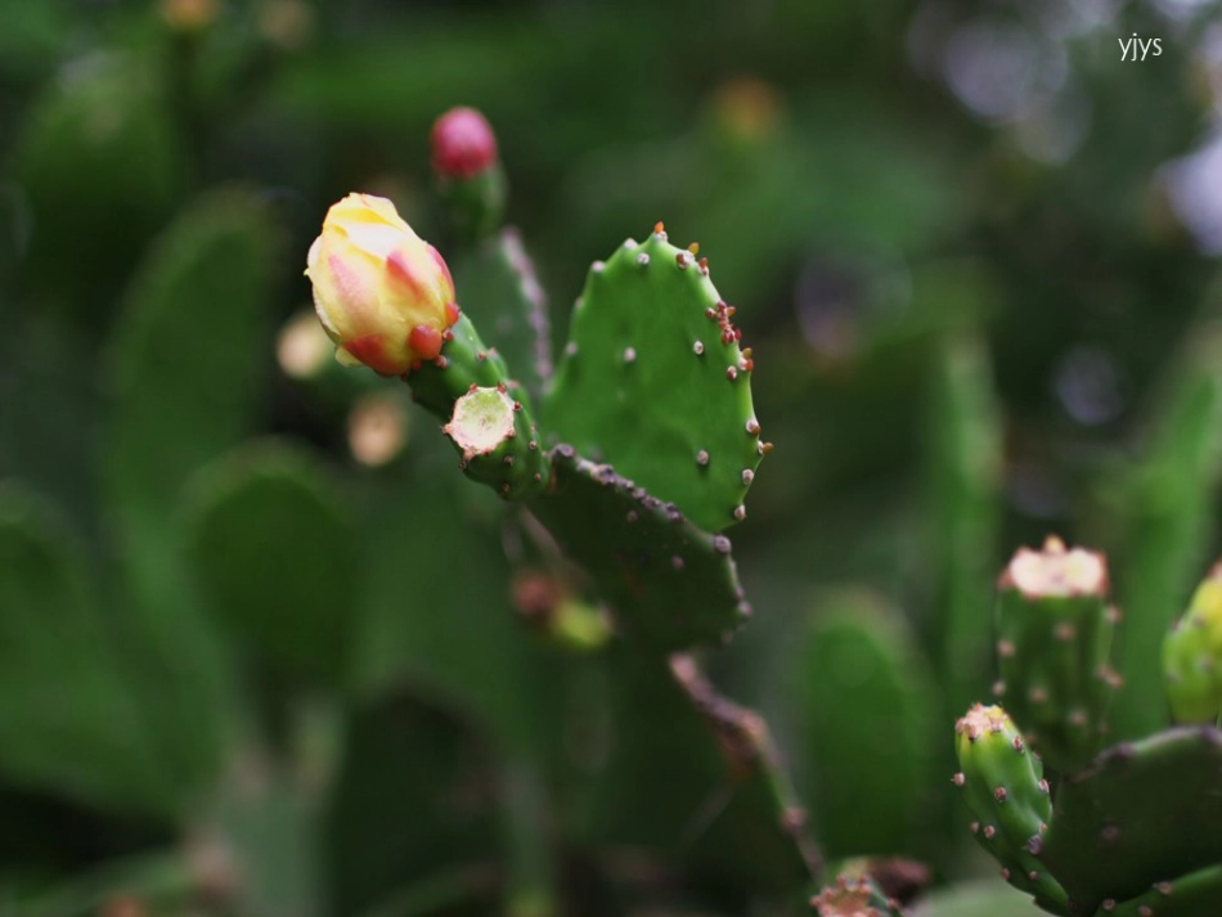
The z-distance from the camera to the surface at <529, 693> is 0.787m.
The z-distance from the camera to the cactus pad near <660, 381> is 0.567m.
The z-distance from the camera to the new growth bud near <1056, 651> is 0.528m.
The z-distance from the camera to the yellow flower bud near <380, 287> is 0.517m.
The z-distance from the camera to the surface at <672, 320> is 0.556m.
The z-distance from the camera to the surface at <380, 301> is 0.519m.
